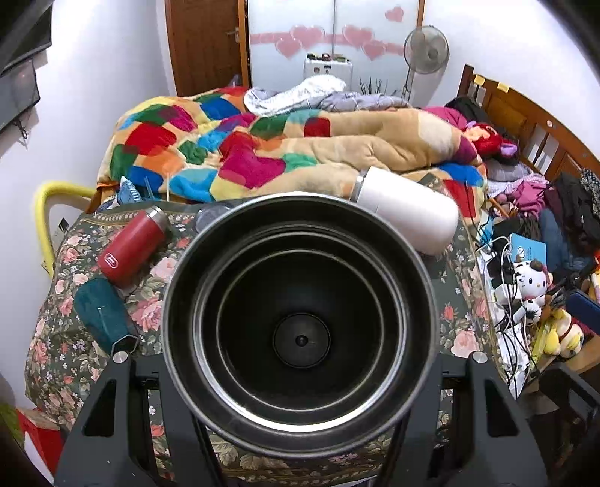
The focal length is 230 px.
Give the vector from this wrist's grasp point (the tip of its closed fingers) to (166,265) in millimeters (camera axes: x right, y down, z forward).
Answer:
(-190, -1, 156)

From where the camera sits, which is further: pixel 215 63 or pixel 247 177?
pixel 215 63

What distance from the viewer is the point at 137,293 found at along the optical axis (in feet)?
0.846

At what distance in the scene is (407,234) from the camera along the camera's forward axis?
10.30 inches

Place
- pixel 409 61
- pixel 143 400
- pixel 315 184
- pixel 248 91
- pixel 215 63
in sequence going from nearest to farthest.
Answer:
pixel 143 400
pixel 315 184
pixel 248 91
pixel 409 61
pixel 215 63

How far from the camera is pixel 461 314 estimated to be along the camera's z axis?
9.40 inches

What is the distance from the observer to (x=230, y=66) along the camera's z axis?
6.185 feet

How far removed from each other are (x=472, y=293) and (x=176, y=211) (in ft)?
2.045

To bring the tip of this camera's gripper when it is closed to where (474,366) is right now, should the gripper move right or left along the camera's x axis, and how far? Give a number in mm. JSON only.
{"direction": "right", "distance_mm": 61}

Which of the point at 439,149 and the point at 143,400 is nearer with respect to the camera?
the point at 143,400

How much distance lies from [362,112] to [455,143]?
30.3 cm

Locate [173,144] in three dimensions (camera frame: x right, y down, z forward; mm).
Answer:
(-385, -295, 578)

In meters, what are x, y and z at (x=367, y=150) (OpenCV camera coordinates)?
(0.174, -0.239, 0.555)

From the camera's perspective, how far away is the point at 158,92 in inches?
68.88

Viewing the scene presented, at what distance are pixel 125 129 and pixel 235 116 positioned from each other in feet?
1.359

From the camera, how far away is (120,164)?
1.683ft

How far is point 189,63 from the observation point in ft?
5.777

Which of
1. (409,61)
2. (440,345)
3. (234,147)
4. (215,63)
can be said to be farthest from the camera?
(215,63)

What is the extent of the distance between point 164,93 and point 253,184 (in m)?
2.531

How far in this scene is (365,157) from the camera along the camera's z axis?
21.81 inches

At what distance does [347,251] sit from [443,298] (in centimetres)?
24.1

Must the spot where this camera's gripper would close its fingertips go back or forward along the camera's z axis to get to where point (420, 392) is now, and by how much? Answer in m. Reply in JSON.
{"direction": "back", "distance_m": 0.081}

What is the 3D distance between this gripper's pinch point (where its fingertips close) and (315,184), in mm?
409

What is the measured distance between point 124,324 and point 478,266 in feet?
1.839

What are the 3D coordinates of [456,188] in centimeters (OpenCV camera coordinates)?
(41.5, -14.0, 50.2)

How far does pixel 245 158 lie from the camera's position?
0.539 m

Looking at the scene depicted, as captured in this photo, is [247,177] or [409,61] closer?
[247,177]
